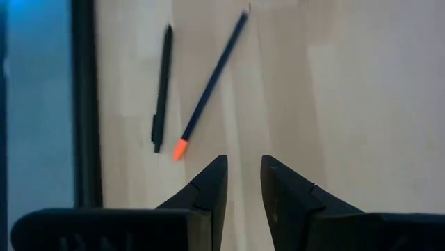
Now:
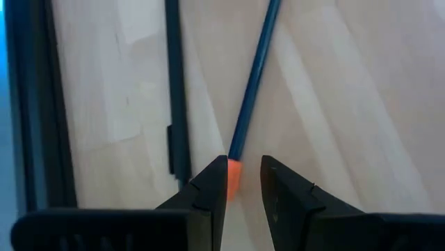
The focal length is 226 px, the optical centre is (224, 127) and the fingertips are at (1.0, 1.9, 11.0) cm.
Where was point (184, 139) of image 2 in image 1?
[161, 121]
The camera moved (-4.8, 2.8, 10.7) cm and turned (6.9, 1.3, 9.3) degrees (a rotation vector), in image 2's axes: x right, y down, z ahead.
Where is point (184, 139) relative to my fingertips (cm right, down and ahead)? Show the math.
Match in image 1: (161, 121)
Lens distortion: small
Without the rotation = (161, 121) rotated by (-6.9, -1.3, -9.3) degrees = (157, 159)
Parallax in x = 157 - 184 = -27 px
Pixels from centre = 157 - 224 = -67 px
Depth = (focal length * move right - pixels from centre * move ahead) / parallax = (226 * (-4.8) - (-67) * 10.7) / (-27) = (-1084.8 - (-716.9)) / (-27) = -367.9 / (-27) = 13.6 cm
Right of the camera = (x - centre x) * depth / focal length = (184 - 224) * 13.6 / 226 = -2.4 cm
Down from the camera = (y - centre y) * depth / focal length = (139 - 127) * 13.6 / 226 = 0.7 cm
From the fingertips = (right, down, depth) - fingertips = (-2.4, 0.7, 13.6) - (1.0, 1.9, 11.0) = (-3.4, -1.2, 2.6) cm
If I closed now, would that point be between the fingertips? no
